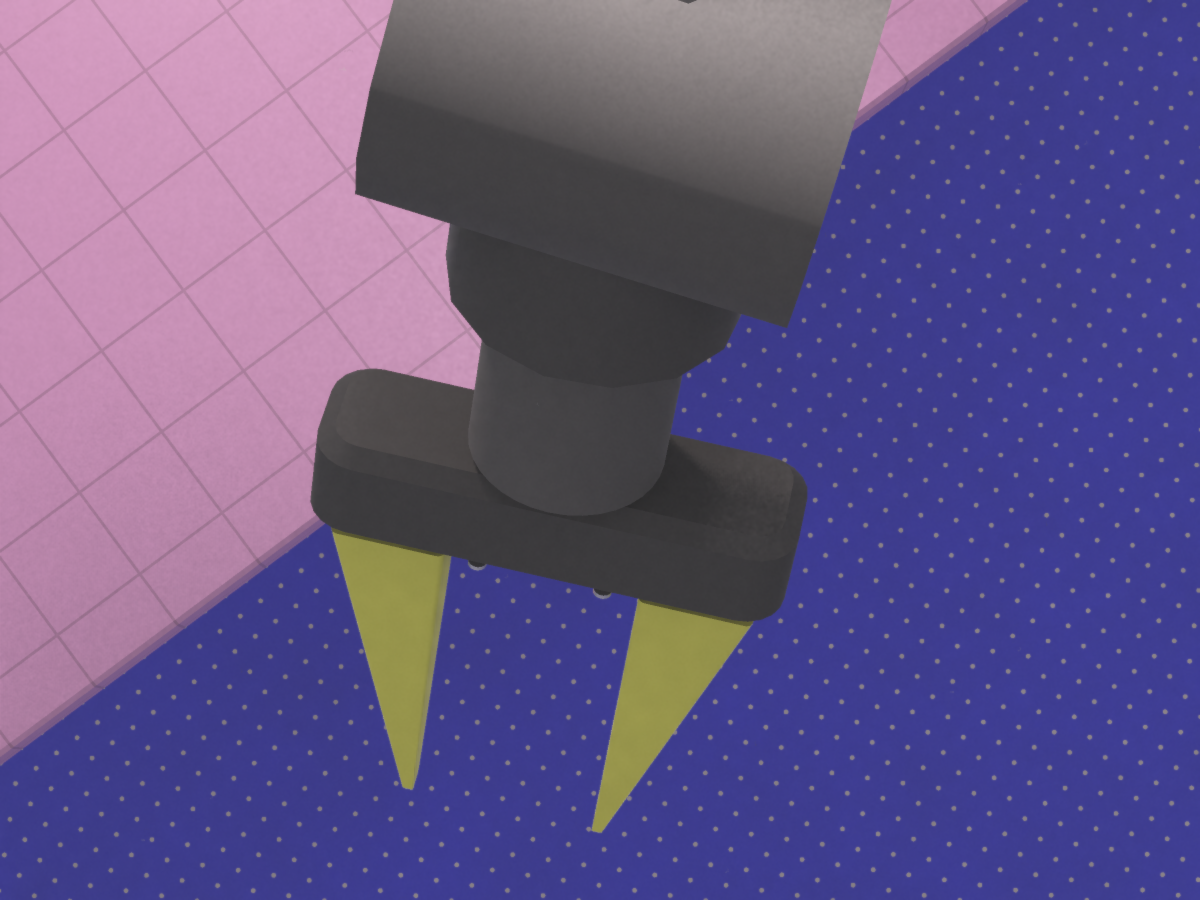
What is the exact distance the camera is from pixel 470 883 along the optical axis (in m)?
2.058

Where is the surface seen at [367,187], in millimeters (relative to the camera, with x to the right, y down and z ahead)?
(-54, -61, 846)

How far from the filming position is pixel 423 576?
0.976 m

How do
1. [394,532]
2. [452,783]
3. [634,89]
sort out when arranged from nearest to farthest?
[634,89]
[394,532]
[452,783]

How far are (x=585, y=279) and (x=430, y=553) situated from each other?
5.46 inches

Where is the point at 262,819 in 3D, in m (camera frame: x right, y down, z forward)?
(-0.191, 0.209, 2.060)

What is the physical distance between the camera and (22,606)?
1.410m

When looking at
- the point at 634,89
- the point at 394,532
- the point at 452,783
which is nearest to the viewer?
the point at 634,89

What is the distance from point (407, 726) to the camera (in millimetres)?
1026

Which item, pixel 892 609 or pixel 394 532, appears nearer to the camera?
pixel 394 532

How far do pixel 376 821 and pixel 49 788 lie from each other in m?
0.186

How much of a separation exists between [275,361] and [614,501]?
1.673ft

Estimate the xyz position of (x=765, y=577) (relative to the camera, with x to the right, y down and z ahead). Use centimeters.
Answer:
(4.3, 3.3, 94.1)

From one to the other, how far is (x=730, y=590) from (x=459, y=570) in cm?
113.6

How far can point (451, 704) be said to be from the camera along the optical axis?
206.7 cm

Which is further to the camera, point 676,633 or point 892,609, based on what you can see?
point 892,609

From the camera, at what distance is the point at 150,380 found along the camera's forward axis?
4.654 feet

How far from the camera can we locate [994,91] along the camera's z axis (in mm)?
2101

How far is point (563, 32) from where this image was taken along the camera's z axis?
808 millimetres

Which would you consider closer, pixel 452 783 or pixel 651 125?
pixel 651 125

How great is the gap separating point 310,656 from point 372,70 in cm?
69.6

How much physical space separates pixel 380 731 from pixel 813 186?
1.285 meters

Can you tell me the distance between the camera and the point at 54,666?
1408 mm
